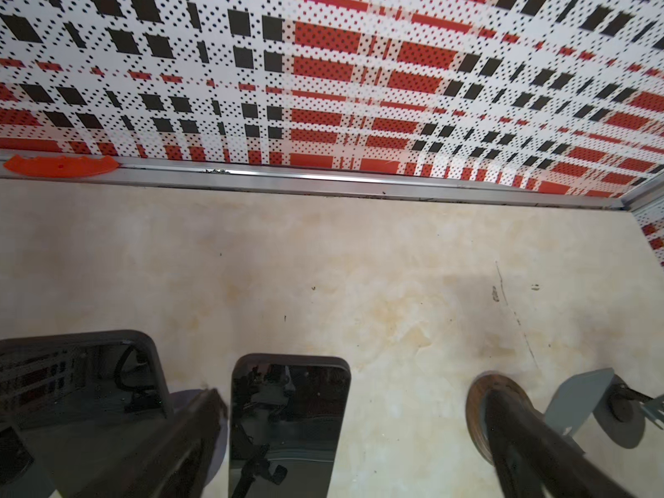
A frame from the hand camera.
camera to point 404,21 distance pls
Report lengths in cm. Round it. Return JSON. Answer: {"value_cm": 28}
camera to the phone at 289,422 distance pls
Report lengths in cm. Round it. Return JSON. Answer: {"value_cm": 18}
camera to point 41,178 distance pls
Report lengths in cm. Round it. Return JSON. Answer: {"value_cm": 37}
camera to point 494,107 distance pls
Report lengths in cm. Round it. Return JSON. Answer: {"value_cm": 38}
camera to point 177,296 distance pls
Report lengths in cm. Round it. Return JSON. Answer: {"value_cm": 33}
